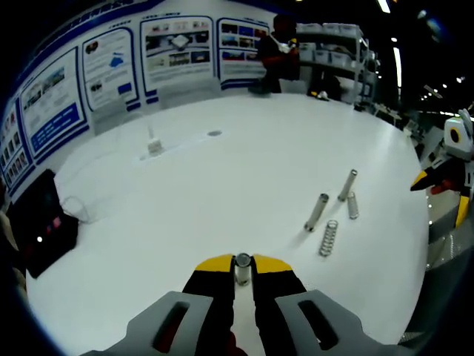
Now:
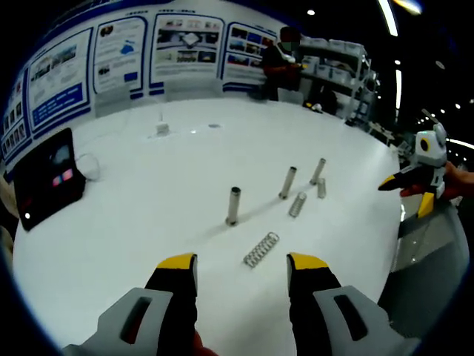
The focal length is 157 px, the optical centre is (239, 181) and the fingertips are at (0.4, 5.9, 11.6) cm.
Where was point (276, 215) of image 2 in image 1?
[304, 258]
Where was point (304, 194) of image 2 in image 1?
[334, 222]
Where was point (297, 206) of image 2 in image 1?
[328, 239]
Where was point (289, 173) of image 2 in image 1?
[318, 202]
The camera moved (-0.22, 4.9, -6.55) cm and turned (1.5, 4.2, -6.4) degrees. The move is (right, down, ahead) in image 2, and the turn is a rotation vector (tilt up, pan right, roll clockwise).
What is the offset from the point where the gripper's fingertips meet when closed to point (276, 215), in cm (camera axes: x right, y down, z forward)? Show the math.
In image 1: (304, 258)
Lens distortion: too large to triangulate
Estimated depth ≈ 22.4 cm
Right of the camera ≈ 5.5 cm
Down from the camera ≈ 5.0 cm
From the fingertips = (right, down, depth) - fingertips = (5.5, 5.0, 22.4) - (0.4, 5.9, 11.6) = (5.1, -0.9, 10.8) cm
If I closed now, would that point be between the fingertips? no
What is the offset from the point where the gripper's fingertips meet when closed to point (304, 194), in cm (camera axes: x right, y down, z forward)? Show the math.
In image 1: (334, 222)
Lens distortion: too large to triangulate
Estimated depth ≈ 24.9 cm
Right of the camera ≈ 10.9 cm
Down from the camera ≈ 2.2 cm
From the fingertips = (right, down, depth) - fingertips = (10.9, 2.2, 24.9) - (0.4, 5.9, 11.6) = (10.5, -3.7, 13.3) cm
If I closed now, would that point be between the fingertips? no
